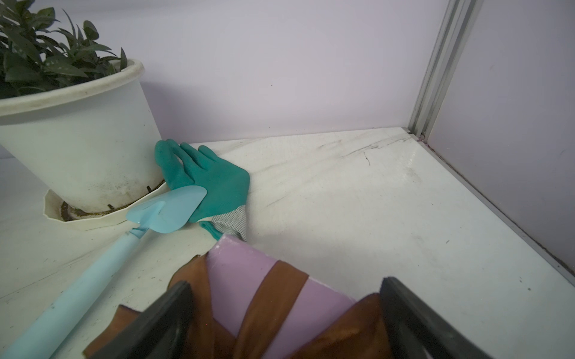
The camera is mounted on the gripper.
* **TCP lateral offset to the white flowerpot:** left by 20.4 centimeters
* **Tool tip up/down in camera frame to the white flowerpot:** up
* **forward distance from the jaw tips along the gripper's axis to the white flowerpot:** 13.3 centimeters
